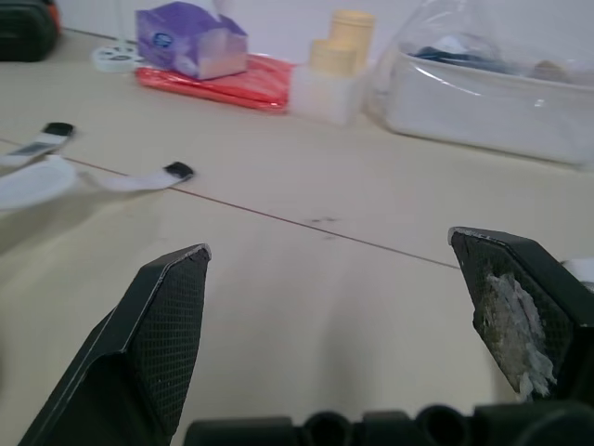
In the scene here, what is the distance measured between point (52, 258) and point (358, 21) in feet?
1.304

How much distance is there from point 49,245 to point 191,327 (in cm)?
18.2

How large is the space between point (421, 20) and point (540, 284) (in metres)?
0.538

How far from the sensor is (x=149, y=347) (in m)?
0.065

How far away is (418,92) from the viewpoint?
40.3cm

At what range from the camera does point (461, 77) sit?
38.2cm

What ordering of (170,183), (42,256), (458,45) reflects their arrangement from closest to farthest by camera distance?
(42,256)
(170,183)
(458,45)

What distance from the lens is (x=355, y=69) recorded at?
430 mm

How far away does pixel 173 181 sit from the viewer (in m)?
0.293

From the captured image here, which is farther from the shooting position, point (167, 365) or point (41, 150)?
point (41, 150)

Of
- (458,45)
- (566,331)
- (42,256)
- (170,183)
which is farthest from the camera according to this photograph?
(458,45)

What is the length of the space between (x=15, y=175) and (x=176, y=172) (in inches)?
4.46

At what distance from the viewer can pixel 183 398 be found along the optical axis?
0.077m

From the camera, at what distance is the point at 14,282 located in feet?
0.634

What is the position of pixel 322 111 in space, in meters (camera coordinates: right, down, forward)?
(0.031, -0.139, 0.432)

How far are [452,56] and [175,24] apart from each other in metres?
0.327

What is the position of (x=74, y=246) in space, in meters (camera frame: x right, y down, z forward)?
(-0.136, 0.011, 0.221)

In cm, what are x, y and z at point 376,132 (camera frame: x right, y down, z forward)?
(10.1, -12.1, 46.0)

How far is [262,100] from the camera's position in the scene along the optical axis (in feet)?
1.487

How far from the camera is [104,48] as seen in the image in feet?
1.784

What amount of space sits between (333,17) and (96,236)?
0.369 meters

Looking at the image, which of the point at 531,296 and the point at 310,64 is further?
the point at 310,64

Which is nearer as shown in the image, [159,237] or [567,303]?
[567,303]
